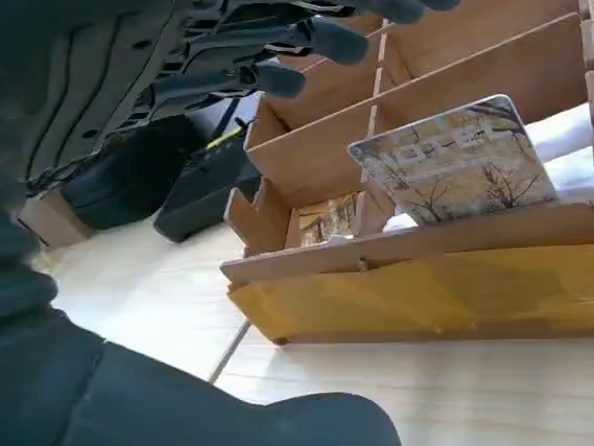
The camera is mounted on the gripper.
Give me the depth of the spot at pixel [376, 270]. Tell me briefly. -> 7.3 inches, roughly.
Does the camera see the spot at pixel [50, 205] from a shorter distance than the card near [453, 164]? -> no
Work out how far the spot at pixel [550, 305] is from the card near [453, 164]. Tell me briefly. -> 2.8 inches
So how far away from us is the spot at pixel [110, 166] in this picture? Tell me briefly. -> Looks like 26.4 inches.
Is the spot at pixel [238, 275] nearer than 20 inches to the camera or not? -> yes
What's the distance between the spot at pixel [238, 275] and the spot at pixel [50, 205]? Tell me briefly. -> 24.8 inches
